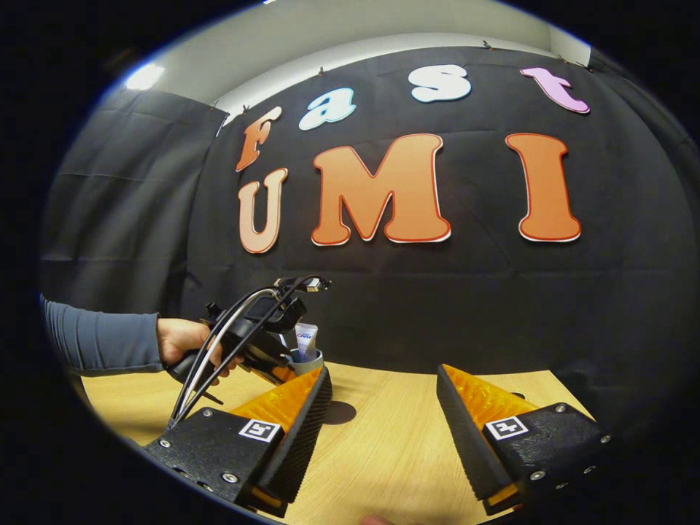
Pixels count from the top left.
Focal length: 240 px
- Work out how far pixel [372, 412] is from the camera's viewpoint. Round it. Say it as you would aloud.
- thirty-six centimetres
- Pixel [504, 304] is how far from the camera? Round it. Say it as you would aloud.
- thirty-nine centimetres
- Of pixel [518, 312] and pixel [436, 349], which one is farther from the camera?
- pixel [436, 349]
